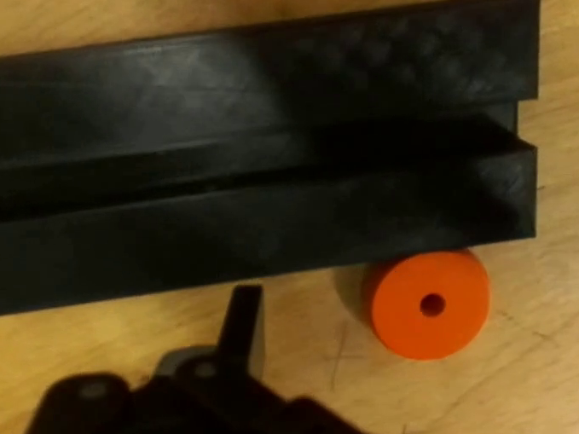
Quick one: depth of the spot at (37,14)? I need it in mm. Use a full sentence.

The spot at (37,14) has a depth from the camera of 153 mm.

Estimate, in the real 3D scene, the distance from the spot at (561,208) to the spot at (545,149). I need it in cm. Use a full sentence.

Between the spot at (561,208) and the spot at (545,149), the distance is 1.9 cm.

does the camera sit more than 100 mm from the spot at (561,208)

yes

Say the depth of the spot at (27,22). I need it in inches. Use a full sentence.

The spot at (27,22) appears at a camera distance of 6.1 in.

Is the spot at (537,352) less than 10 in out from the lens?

yes

